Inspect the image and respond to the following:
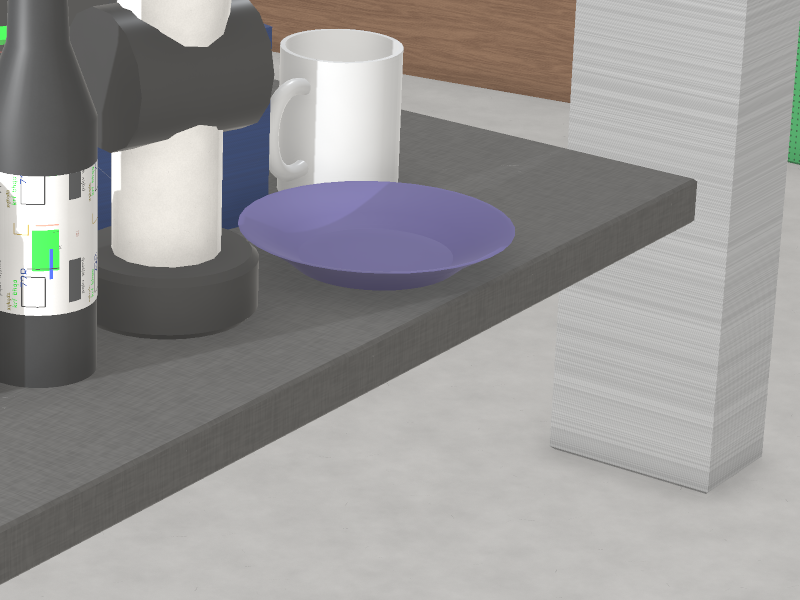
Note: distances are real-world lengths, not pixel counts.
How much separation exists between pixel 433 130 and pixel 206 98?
41.5 cm

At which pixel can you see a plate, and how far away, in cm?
[376,232], 181.5 cm

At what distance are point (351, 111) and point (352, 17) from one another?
2.854 m

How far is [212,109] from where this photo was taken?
1.630m

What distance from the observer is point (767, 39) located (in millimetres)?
3122

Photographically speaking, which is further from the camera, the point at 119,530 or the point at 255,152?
the point at 119,530

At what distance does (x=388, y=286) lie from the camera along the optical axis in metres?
1.730

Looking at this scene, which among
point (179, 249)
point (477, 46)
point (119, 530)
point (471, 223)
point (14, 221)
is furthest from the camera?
point (477, 46)

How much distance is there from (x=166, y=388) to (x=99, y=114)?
156 millimetres

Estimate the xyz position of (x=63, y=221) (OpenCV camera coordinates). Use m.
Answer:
(-0.170, -0.040, 1.556)

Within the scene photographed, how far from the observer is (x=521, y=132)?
4422 millimetres

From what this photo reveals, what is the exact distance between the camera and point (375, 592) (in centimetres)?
301.1

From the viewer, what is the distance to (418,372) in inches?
139.76

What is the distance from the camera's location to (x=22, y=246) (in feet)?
5.106

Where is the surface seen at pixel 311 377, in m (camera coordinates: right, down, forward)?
(-0.047, 0.041, 1.618)

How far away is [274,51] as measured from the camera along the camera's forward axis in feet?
15.614

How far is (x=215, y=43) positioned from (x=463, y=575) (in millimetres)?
1497

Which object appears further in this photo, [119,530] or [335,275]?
[119,530]
